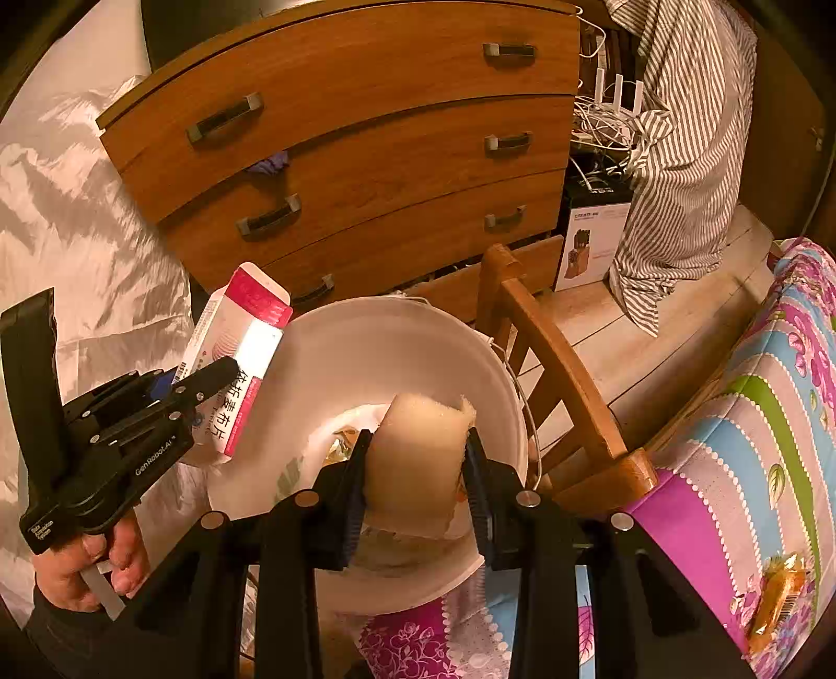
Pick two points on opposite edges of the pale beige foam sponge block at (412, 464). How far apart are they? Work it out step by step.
True size ≈ 3.1 cm
Edge pixels: (365, 462), (460, 468)
Size in pixels = √((460 - 365)² + (468 - 462)²) = 95 px
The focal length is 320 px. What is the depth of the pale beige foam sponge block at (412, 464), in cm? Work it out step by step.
Distance from the camera = focal length · true size / size in pixels = 320 · 3.1 / 95 = 10.4 cm
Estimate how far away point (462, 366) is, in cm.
26.5
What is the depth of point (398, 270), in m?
0.633
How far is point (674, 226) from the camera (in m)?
0.685
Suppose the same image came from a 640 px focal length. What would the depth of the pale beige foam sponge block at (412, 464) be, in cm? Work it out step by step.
Distance from the camera = focal length · true size / size in pixels = 640 · 3.1 / 95 = 20.9 cm
